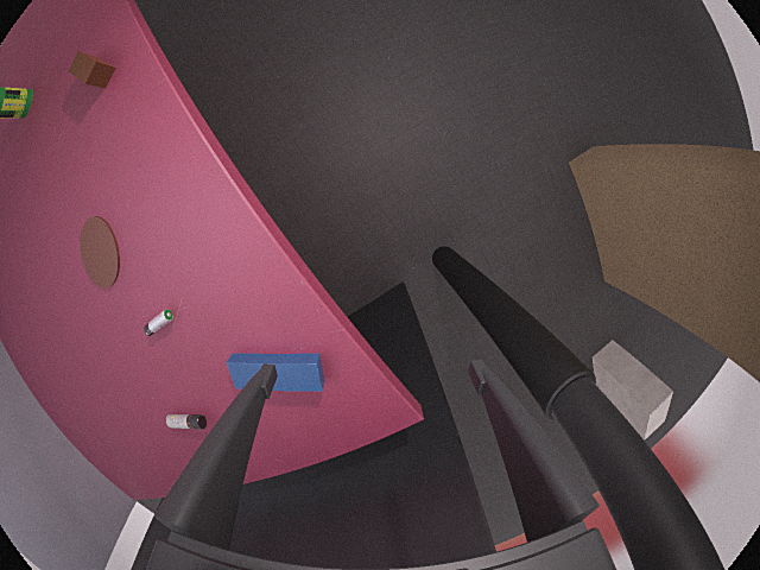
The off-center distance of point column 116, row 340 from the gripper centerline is 361mm left.
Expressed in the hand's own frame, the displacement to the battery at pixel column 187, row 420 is 259mm left, 197mm down and 101mm forward.
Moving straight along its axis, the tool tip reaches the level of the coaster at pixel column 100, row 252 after 125mm.
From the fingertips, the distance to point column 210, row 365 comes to 251mm.
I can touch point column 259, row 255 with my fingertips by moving 102mm left, 20mm up and 130mm forward.
